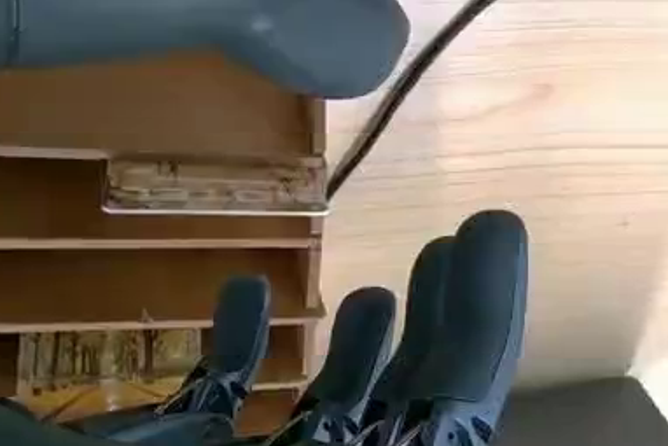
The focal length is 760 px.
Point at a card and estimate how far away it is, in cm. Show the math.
Pixel: (214, 189)
Edge pixels: (105, 184), (322, 187)
Size in the image = sqrt((322 - 105)^2 + (187 - 184)^2) = 217 px
Actual size ≈ 5.6 cm
Depth = focal length * actual size / size in the image = 760 * 5.6 / 217 = 19.6 cm
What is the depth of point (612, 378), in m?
0.529
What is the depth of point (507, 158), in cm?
35.2
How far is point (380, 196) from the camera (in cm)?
35.4
